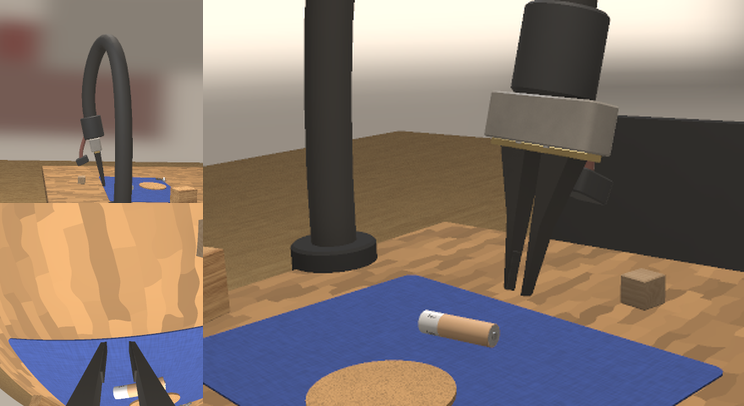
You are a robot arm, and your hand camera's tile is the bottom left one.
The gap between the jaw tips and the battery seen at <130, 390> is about 3.2in.
